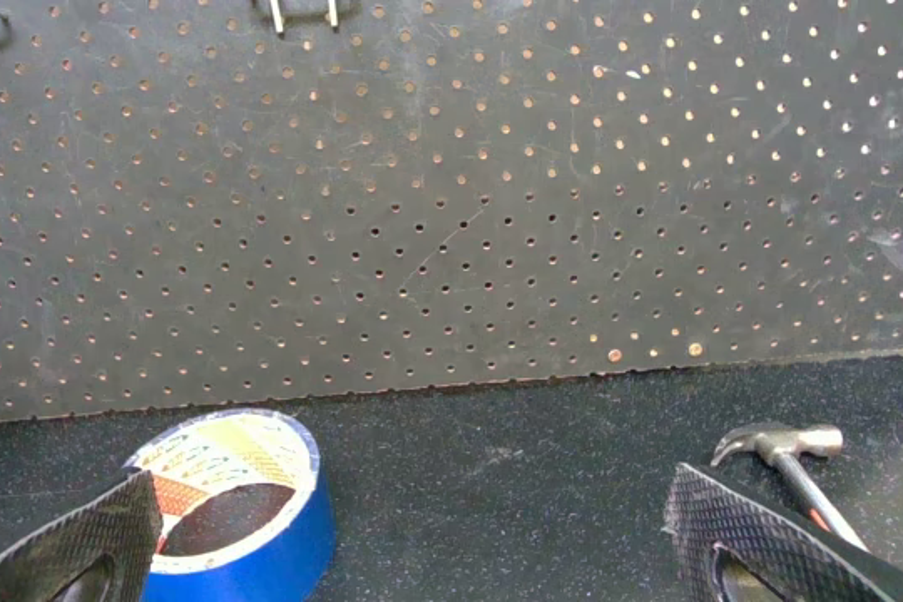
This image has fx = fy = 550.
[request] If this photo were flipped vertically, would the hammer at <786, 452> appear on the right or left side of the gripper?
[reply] Right
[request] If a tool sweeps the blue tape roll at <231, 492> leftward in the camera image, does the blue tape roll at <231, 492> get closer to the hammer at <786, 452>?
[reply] No
